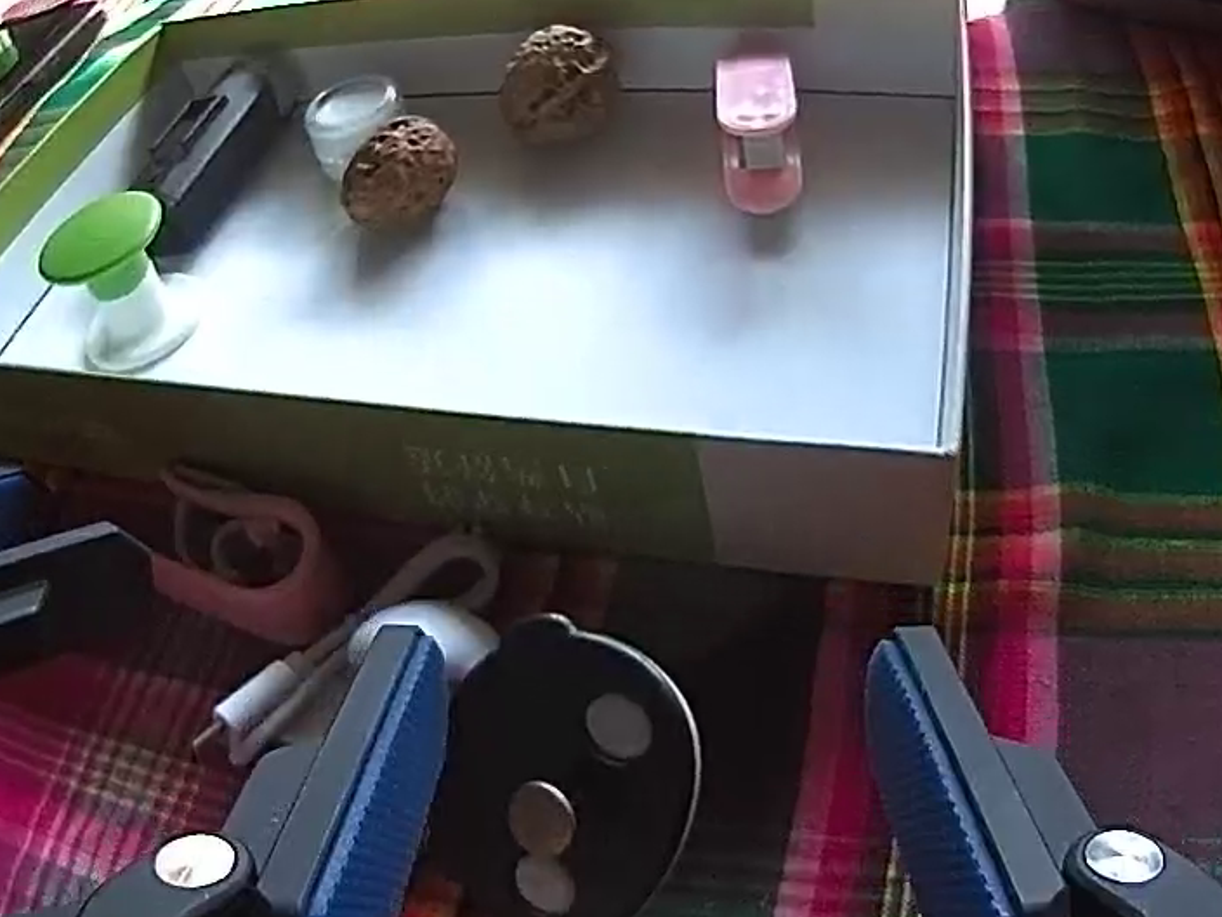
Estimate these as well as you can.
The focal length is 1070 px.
Input: In a horizontally flipped copy of this photo, which side of the walnut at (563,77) would the pink clip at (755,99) be on: right or left?
Output: left
Input: Quick one: tapping the pink clip to move it nearer the walnut. left or right side, as seen in the image?
Output: right
